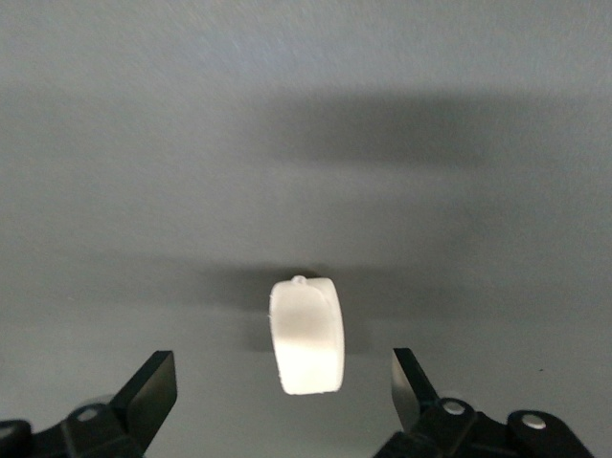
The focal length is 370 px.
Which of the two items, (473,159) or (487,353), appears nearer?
(473,159)

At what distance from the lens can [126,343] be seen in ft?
0.808

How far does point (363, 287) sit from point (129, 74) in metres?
0.164

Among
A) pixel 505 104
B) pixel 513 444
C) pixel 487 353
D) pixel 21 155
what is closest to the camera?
pixel 513 444

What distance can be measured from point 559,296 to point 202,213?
20.6 centimetres

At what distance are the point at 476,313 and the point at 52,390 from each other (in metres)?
0.301

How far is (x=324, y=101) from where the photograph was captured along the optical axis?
174 millimetres

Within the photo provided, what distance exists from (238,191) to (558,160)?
0.159 metres

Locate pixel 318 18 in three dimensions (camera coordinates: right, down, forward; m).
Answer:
(0.005, -0.091, 0.160)

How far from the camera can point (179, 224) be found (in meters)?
0.206

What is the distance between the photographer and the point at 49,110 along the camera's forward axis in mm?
185

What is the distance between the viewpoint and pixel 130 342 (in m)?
0.246

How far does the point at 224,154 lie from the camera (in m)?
0.188

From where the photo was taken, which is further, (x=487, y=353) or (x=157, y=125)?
(x=487, y=353)

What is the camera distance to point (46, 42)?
0.564 ft

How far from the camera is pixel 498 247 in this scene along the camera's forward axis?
198 millimetres

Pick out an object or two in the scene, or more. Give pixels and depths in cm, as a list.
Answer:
- little white bun (306, 337): 19.7 cm

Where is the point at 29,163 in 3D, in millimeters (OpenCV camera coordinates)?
(-147, -35, 197)
